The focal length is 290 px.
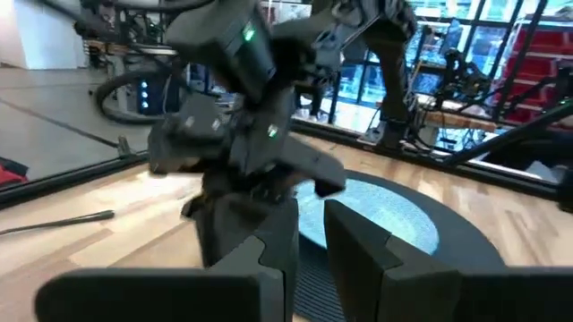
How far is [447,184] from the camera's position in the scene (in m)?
0.61

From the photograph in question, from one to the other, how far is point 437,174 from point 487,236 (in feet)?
0.77

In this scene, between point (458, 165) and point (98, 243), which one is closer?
point (98, 243)

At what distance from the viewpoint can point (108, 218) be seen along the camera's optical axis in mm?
361

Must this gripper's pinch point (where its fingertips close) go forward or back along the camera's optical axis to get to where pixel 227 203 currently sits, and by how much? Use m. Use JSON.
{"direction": "forward", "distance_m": 0.095}

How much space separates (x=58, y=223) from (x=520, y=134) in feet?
2.63

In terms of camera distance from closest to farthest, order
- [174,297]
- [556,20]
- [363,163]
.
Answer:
1. [174,297]
2. [363,163]
3. [556,20]

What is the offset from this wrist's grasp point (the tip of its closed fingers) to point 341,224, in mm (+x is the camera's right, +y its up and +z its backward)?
(5, 2, 26)

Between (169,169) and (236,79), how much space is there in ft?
0.27

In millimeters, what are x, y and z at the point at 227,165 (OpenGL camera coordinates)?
(-44, -2, -210)

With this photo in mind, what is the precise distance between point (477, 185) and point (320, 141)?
37.5cm

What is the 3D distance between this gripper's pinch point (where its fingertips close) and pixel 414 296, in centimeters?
6.3

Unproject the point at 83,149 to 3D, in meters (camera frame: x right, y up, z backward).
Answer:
(-1.731, 0.118, -2.427)

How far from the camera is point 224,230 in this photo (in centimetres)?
20.5

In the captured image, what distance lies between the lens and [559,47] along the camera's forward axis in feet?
9.59

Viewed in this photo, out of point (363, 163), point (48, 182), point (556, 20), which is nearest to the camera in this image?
point (48, 182)

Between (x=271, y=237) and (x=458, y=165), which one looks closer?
(x=271, y=237)

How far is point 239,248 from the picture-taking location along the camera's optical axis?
0.07m

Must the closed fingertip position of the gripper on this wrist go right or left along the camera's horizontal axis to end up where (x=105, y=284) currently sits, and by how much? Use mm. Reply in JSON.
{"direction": "left", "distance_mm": 32}

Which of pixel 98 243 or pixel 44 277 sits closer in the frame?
pixel 44 277

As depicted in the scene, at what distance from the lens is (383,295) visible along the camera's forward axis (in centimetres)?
5.8

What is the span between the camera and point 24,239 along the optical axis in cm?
31.2

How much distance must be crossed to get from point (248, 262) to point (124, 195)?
42.3 centimetres

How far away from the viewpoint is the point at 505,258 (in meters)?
0.39

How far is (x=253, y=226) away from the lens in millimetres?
202

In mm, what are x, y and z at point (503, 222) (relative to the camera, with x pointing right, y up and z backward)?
(366, -100, -489)

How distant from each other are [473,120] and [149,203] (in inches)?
83.98
